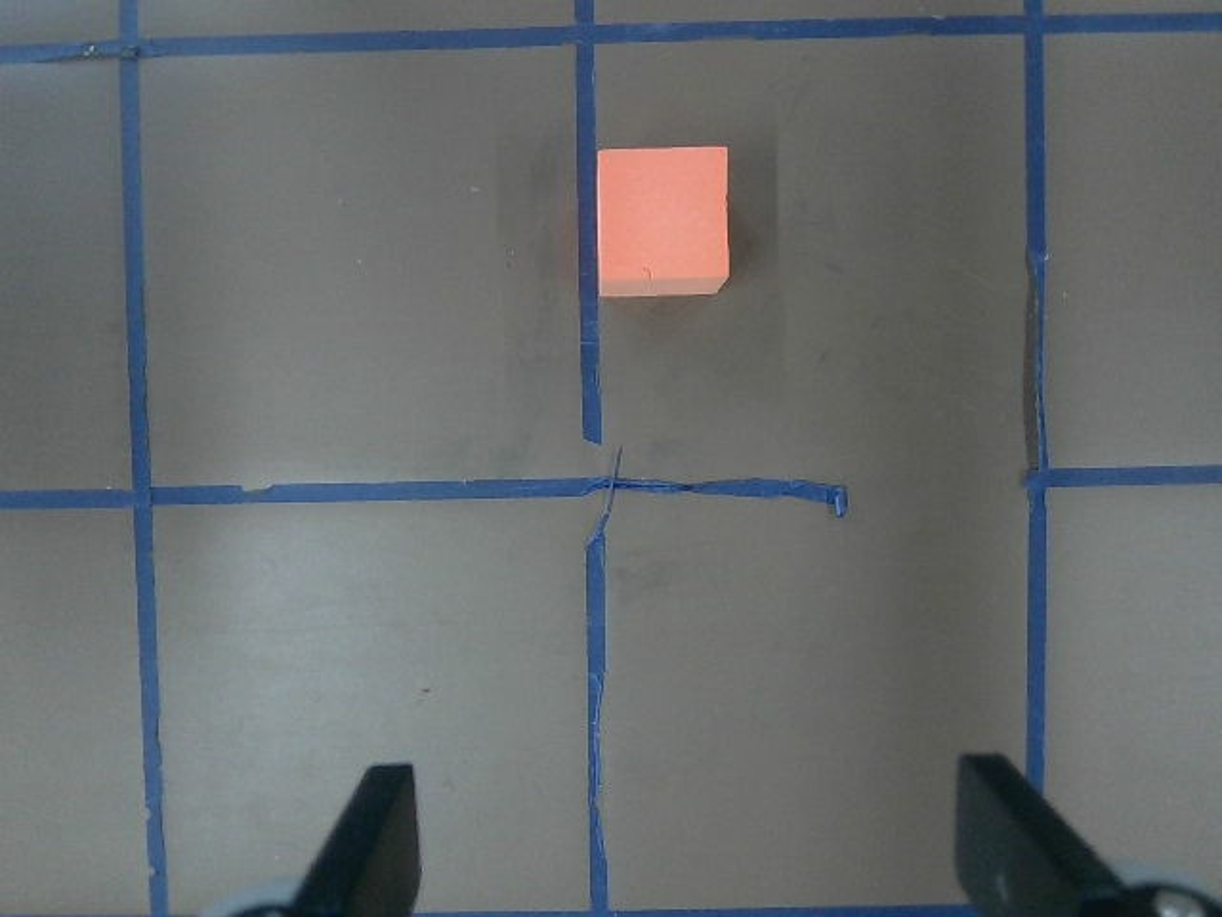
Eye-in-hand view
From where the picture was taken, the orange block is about 16.3 inches away.
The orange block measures 2.3 inches across.
